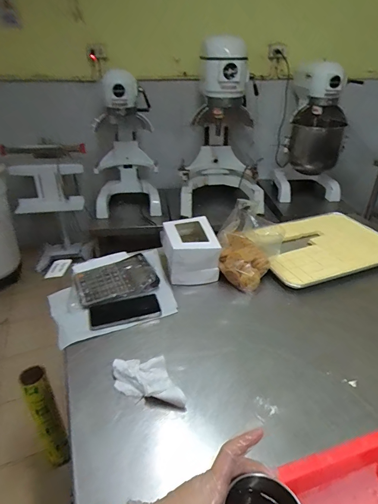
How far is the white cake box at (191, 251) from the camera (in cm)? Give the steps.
Edge pixels: (191, 217), (191, 286)
Actual span across the line of sight ≈ 19.7 cm
Span in the image = 286 - 217 = 69 px
Focal length ≈ 330 px
Depth = focal length * actual span / span in the image = 330 * 19.7 / 69 = 94.2 cm
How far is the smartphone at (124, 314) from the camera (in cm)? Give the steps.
Edge pixels: (88, 319), (159, 305)
Actual span across the line of sight ≈ 17.3 cm
Span in the image = sqrt((159 - 88)^2 + (319 - 305)^2) = 72 px
Depth = focal length * actual span / span in the image = 330 * 17.3 / 72 = 79.3 cm
